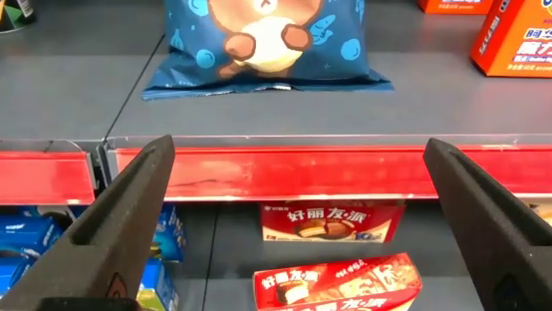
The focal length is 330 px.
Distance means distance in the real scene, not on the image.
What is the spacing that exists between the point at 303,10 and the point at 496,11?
18.8 cm

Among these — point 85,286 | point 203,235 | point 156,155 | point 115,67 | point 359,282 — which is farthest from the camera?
point 203,235

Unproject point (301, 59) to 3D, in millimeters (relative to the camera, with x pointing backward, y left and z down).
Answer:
(-266, -21, -79)

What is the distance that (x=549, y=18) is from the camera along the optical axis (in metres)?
0.27

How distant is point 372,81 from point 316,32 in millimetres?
77

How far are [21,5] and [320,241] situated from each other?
58.0 cm

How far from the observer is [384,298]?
484mm

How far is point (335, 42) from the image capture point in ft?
0.87

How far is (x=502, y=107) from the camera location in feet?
0.89

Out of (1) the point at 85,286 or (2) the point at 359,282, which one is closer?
(1) the point at 85,286

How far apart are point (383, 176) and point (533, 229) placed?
166mm

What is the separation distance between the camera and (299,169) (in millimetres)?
241

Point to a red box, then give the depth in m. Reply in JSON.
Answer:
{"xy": [340, 283], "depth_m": 0.480}

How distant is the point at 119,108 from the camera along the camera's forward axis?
270mm

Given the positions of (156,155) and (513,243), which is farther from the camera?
(156,155)

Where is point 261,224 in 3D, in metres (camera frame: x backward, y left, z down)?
(-0.665, 0.030, 0.141)

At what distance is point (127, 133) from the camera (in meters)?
0.24

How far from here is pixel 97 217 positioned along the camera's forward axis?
0.269ft
